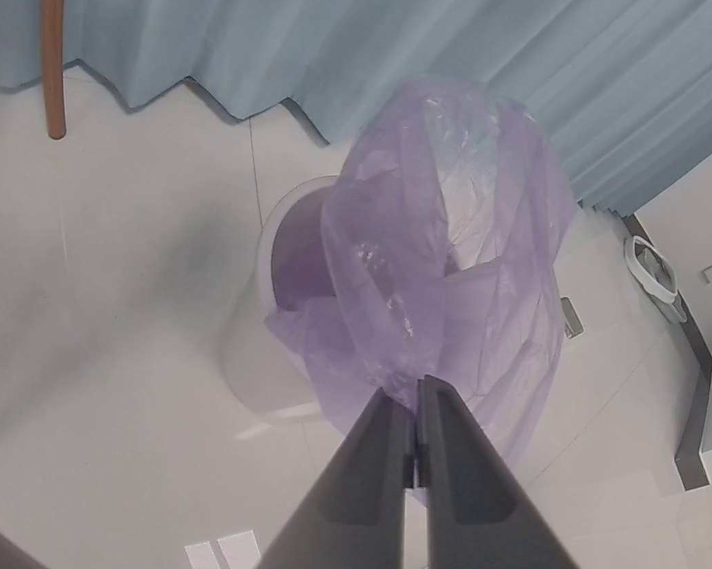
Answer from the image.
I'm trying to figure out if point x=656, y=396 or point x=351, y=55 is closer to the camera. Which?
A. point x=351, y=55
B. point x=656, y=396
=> A
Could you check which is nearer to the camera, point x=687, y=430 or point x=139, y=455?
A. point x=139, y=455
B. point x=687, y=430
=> A
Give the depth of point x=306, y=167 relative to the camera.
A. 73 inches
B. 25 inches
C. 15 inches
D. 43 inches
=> B
